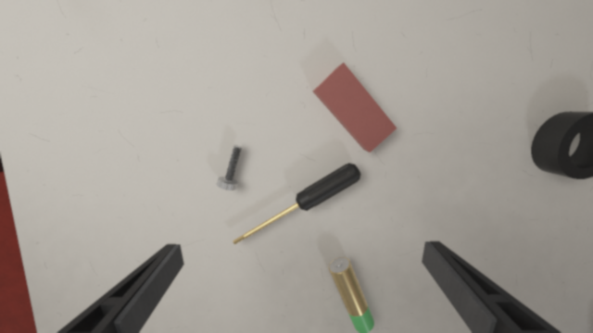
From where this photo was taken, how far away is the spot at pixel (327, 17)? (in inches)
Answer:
Approximately 6.2 in.
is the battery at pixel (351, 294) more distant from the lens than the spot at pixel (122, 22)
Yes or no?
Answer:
Yes
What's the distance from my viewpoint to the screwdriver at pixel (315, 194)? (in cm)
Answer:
I'd estimate 16.9 cm.
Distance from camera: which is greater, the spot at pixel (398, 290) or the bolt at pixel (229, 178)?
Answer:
The spot at pixel (398, 290) is the farther one.
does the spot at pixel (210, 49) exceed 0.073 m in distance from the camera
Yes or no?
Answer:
Yes
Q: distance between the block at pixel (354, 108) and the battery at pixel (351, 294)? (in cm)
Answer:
approx 14.3 cm
